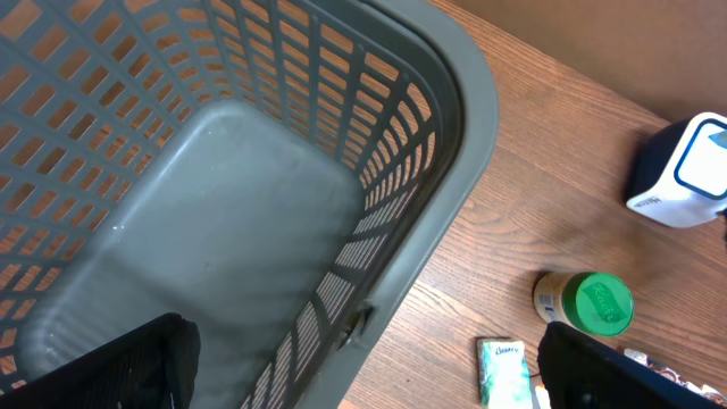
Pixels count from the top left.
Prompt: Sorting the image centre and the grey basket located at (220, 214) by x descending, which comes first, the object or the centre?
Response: The centre

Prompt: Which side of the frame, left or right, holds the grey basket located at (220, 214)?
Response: Left

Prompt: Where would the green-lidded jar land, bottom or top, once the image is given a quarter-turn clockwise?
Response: Bottom

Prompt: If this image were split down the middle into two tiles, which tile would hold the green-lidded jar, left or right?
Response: Right

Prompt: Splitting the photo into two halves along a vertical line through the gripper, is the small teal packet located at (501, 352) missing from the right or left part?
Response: Left

